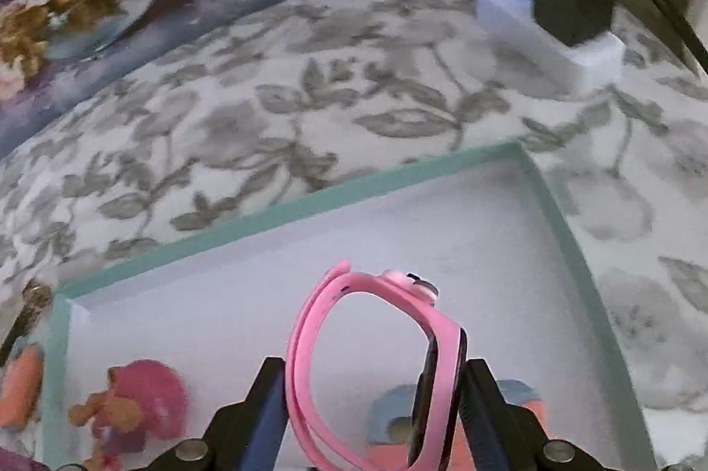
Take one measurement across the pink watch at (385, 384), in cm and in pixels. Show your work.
True span ~ 4.7 cm
Edge pixels: (285, 364), (457, 399)
Apparent span = sqrt((457 - 285)**2 + (399 - 364)**2) = 176 px
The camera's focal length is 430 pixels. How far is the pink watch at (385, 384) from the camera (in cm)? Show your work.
Distance from the camera = focal length * true span / apparent span = 430 * 4.7 / 176 = 11.5 cm
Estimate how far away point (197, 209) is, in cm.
27.0
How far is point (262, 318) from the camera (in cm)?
21.8
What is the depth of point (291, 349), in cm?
11.7
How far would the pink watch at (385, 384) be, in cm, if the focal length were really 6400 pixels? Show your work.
Distance from the camera = focal length * true span / apparent span = 6400 * 4.7 / 176 = 170.9 cm
